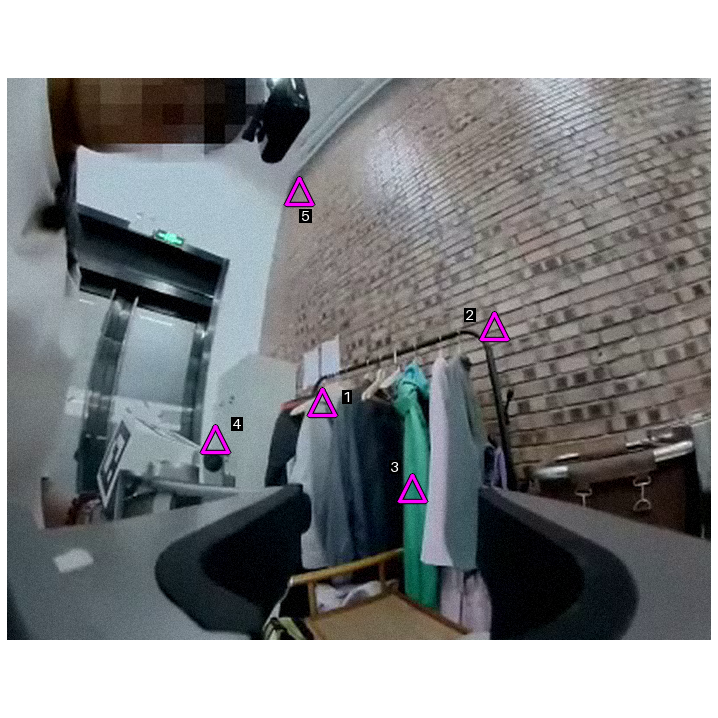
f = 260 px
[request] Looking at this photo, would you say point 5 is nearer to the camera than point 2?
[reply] no
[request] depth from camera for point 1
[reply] 1.13 meters
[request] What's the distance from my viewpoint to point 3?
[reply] 0.69 meters
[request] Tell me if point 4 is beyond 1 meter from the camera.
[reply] yes
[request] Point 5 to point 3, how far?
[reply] 3.70 meters
